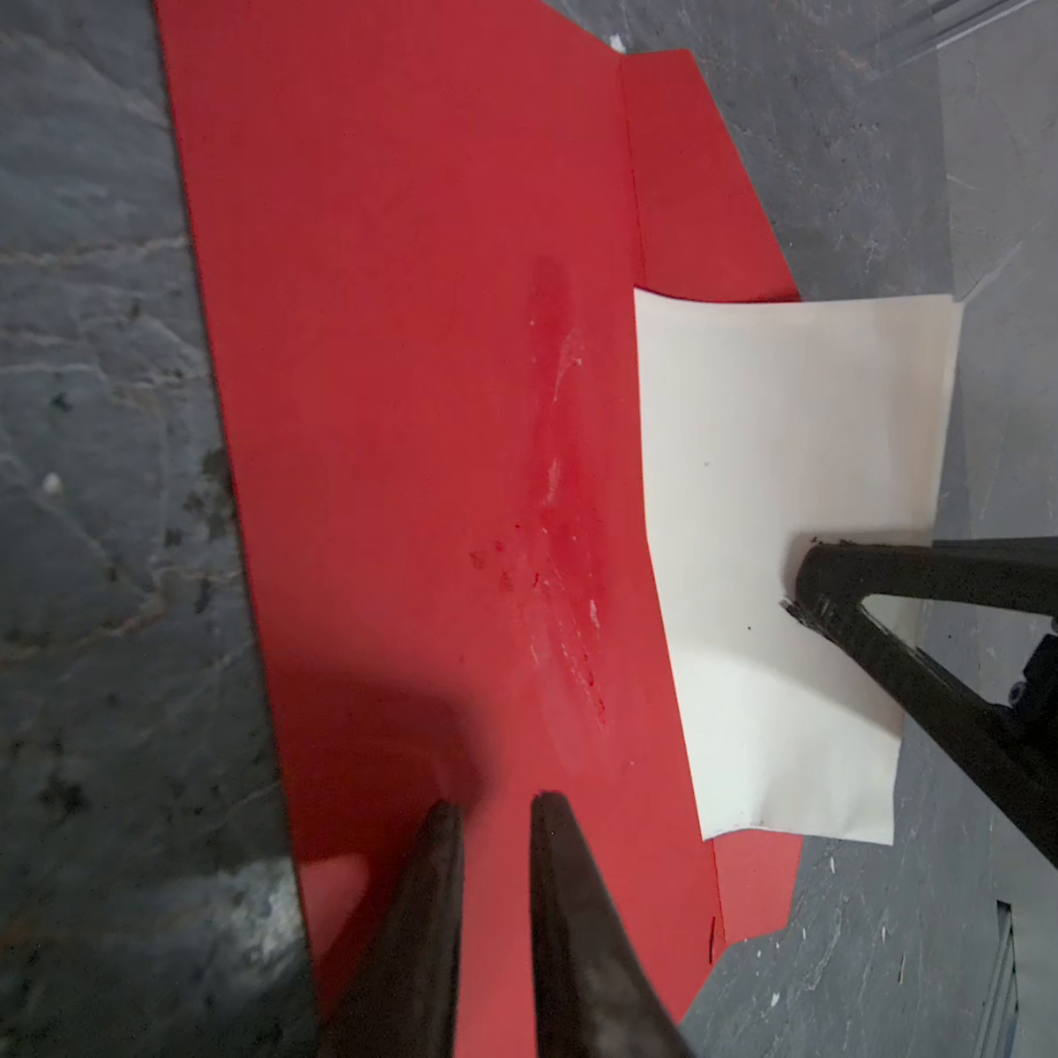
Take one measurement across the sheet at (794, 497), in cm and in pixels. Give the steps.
Physical size ≈ 13.1 cm
Opposite edges: (790, 831), (797, 303)
Size in the image = √((797 - 790)² + (831 - 303)²) = 528 px
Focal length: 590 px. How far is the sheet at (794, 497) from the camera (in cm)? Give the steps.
Depth = focal length · physical size / size in the image = 590 · 13.1 / 528 = 14.6 cm
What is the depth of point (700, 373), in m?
0.150
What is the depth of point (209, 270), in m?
0.077
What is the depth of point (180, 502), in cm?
7.3
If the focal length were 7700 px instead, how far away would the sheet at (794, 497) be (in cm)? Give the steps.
Depth = focal length · physical size / size in the image = 7700 · 13.1 / 528 = 191.0 cm
